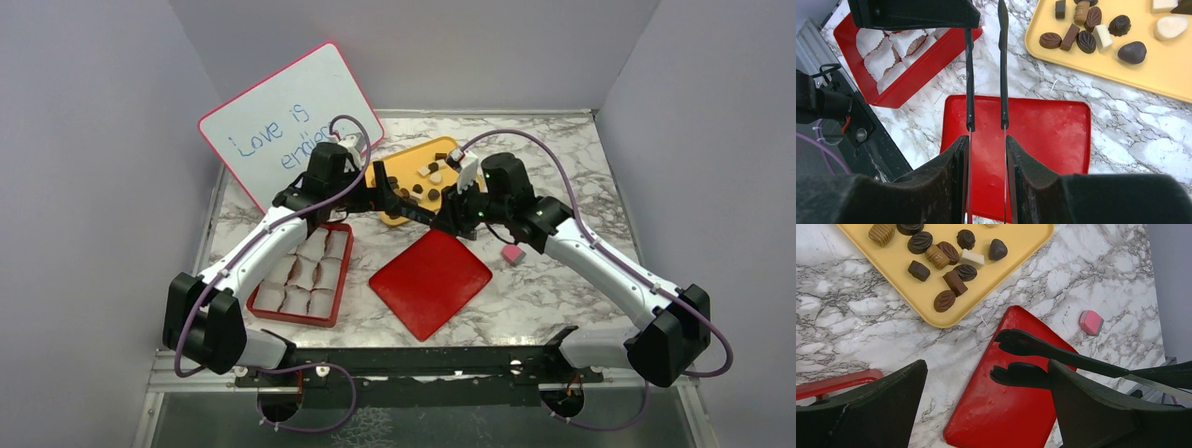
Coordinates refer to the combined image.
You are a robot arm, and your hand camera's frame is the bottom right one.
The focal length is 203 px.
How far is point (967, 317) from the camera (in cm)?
31.8
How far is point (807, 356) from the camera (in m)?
0.228
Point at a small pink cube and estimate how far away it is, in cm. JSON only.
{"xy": [1090, 322], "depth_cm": 42.9}
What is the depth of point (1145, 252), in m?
0.562
